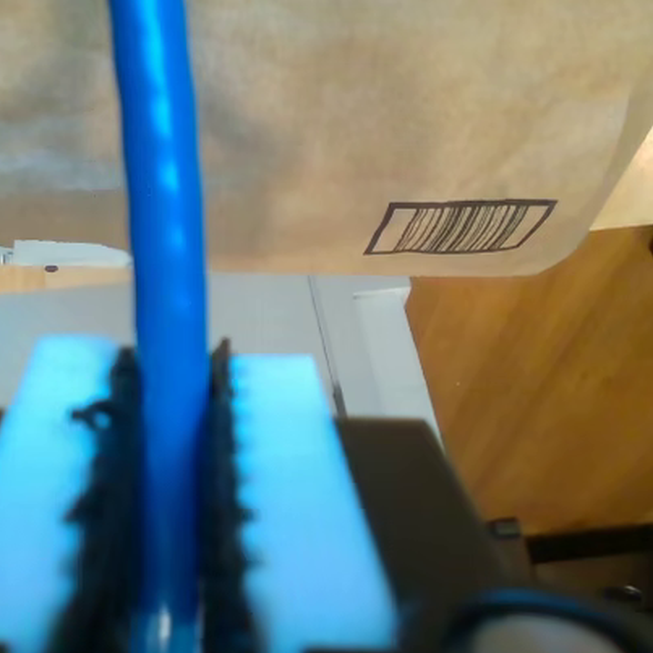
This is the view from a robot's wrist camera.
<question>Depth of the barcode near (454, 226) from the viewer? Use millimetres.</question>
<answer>412 mm</answer>
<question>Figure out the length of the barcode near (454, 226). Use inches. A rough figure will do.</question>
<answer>3 in</answer>
